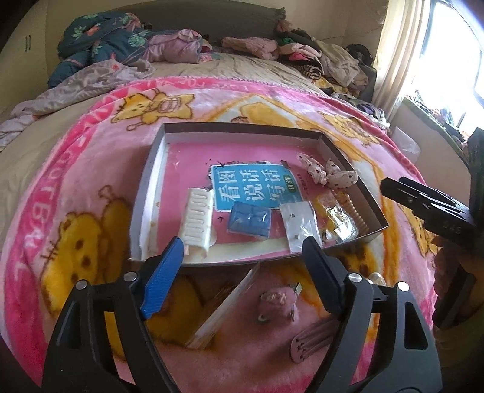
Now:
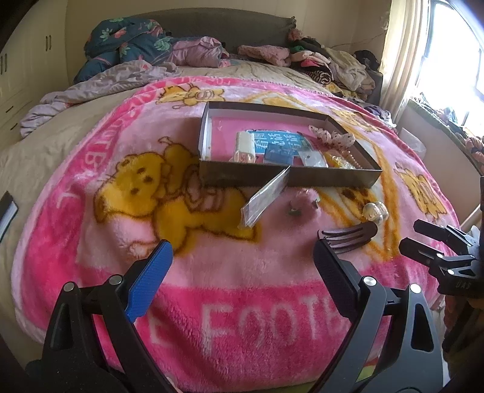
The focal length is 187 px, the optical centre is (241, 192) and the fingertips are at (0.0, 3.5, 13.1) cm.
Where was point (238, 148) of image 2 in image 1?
[184, 233]
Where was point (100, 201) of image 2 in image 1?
[45, 292]
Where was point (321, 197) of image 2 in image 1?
[304, 281]
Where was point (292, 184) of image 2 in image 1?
[265, 269]
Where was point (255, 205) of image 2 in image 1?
[207, 330]
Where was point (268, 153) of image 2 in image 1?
[233, 223]
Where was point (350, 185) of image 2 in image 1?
[344, 250]
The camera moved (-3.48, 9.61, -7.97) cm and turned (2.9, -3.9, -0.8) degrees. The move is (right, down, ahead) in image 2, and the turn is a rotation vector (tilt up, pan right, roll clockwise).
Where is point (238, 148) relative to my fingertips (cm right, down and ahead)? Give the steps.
Same point in image 1: (184, 233)
Lens distortion: small
Corrected for the turn = (184, 233) rotated by (-2.9, 3.9, 0.8) degrees = (196, 241)
Parallax in y = 241 − 148 = 93 px
Pixels from centre = 241 − 192 = 49 px
Depth = (focal length × move down − pixels from centre × move ahead) / parallax = (187 × 9.61 − 49 × (-7.97)) / 93 = (1797.07 − (-390.53)) / 93 = 2187.6 / 93 = 23.5 cm
Right of the camera ≈ -0.4 cm
Down from the camera ≈ -5.7 cm
Offset = (right, down, depth) − fingertips = (-0.4, -5.7, 23.5) − (0.0, 3.5, 13.1) = (-0.4, -9.2, 10.4) cm
Between the fingers? no
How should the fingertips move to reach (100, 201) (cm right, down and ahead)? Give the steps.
Same point in image 1: (45, 292)
Lens distortion: too large to triangulate
Estimated depth ≈ 17.4 cm
Right of the camera ≈ -16.5 cm
Down from the camera ≈ 1.1 cm
Offset = (right, down, depth) − fingertips = (-16.5, 1.1, 17.4) − (0.0, 3.5, 13.1) = (-16.5, -2.4, 4.3) cm
Between the fingers? no
